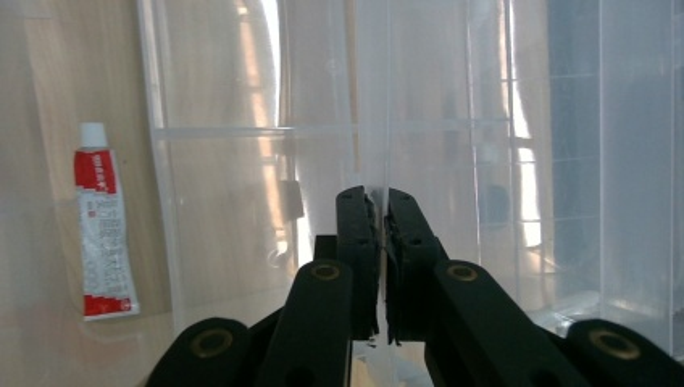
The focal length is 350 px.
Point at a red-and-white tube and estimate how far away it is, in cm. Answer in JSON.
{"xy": [100, 234], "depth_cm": 23.3}
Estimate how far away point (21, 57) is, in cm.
22.5
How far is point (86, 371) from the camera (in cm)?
23.9
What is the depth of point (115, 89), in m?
0.243
